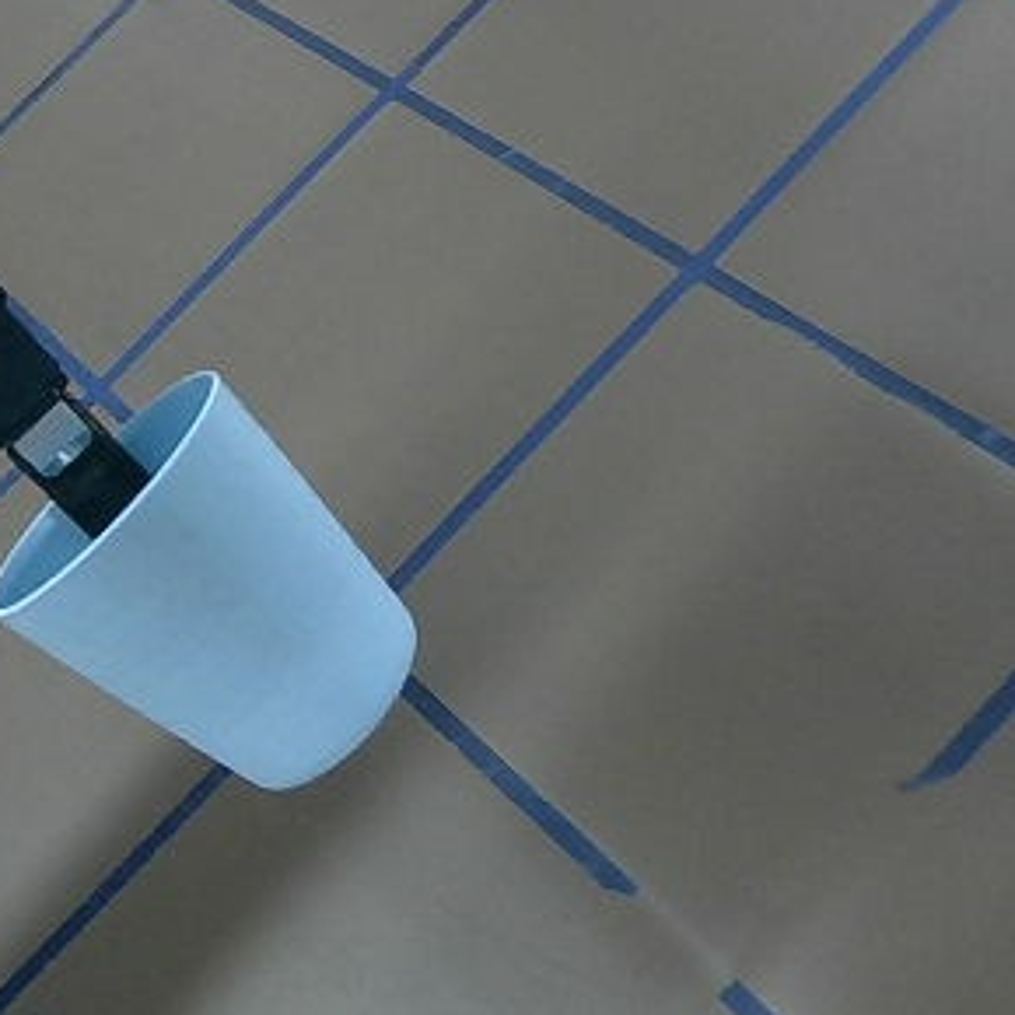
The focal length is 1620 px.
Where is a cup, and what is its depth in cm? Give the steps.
Location: (218, 607)
Endpoints: (128, 703), (320, 504)
Span in pixels = sqrt((320 - 128)^2 + (703 - 504)^2) = 277 px
Physical span: about 7.5 cm
Distance = focal length * physical span / span in pixels = 1620 * 7.5 / 277 = 43.9 cm
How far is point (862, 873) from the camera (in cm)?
60.7
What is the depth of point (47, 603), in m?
0.416
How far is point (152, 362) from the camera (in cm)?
89.4
